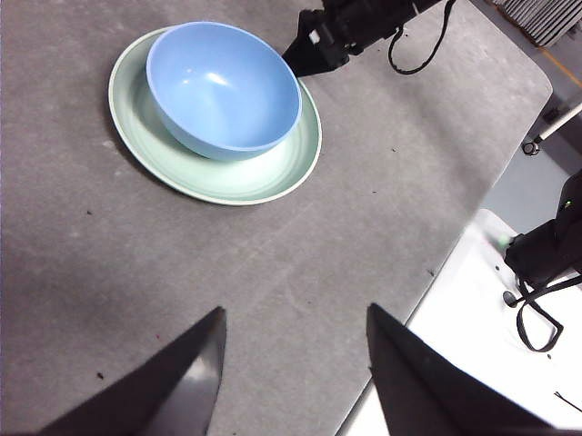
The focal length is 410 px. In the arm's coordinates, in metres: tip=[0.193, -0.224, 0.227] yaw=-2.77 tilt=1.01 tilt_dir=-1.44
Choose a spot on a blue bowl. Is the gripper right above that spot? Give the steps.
Blue bowl: pixel (224, 85)
Spot straight below the gripper: (193, 426)
Offset right in the picture: about -0.015 m, after correcting for the viewing angle (in raw pixels, the point is right of the landing spot)
Offset up in the picture: about 0.322 m
Picture right, in the arm's axes = (cos(yaw), sin(yaw)) = (cos(-2.77), sin(-2.77)) = (-0.932, -0.363)
Picture up, in the arm's axes = (-sin(yaw), cos(yaw)) = (0.363, -0.932)
Move = offset right * picture right + offset up * picture up = -0.015 * (-0.932, -0.363) + 0.322 * (0.363, -0.932) = (0.131, -0.295) m
Target = tip + move = (0.193, -0.224) + (0.131, -0.295) = (0.324, -0.519) m
Length of the move = sqrt(0.131^2 + (-0.295)^2) = 0.323 m
Lined up (within 0.02 m)? 0.323 >= 0.02, so no
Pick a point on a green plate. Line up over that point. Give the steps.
Green plate: pixel (227, 183)
Spot straight below the gripper: (193, 426)
Offset right in the picture: about 0.002 m
Offset up in the picture: about 0.202 m
Picture right, in the arm's axes = (cos(yaw), sin(yaw)) = (cos(-2.77), sin(-2.77)) = (-0.932, -0.363)
Picture up, in the arm's axes = (-sin(yaw), cos(yaw)) = (0.363, -0.932)
Move = offset right * picture right + offset up * picture up = 0.002 * (-0.932, -0.363) + 0.202 * (0.363, -0.932) = (0.071, -0.189) m
Target = tip + move = (0.193, -0.224) + (0.071, -0.189) = (0.264, -0.413) m
Length of the move = sqrt(0.071^2 + (-0.189)^2) = 0.202 m
Lined up to begin with (within 0.02 m)? 0.202 >= 0.02, so no
